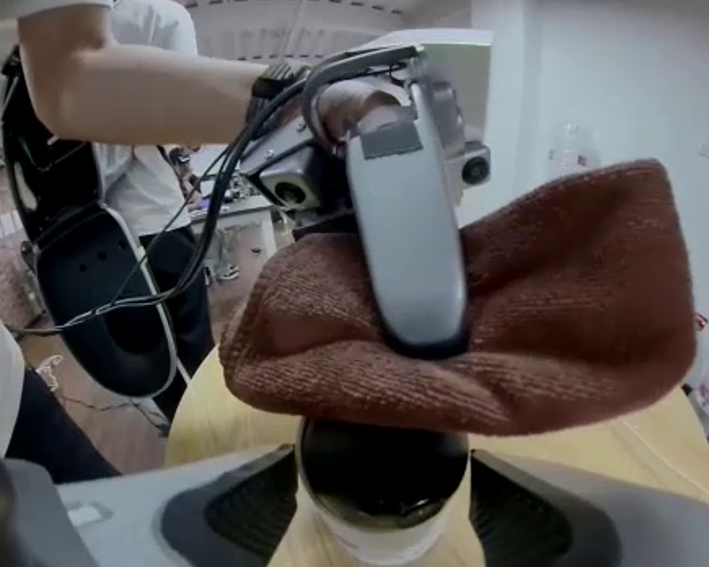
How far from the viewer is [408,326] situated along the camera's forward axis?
83 mm

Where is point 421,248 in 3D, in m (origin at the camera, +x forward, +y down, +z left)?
(0.085, -0.013, -0.023)

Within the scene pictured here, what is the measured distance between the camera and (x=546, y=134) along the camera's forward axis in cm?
131.2

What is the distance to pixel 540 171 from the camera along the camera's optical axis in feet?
4.631

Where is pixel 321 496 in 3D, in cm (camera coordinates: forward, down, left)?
(5.1, 5.6, 1.0)

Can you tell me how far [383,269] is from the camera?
0.088m

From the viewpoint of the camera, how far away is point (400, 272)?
0.086 meters

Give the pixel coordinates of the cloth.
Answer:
(551, 312)

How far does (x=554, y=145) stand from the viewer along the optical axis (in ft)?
4.190

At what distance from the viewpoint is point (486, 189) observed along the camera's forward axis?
1891 mm

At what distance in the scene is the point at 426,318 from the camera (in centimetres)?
8.0
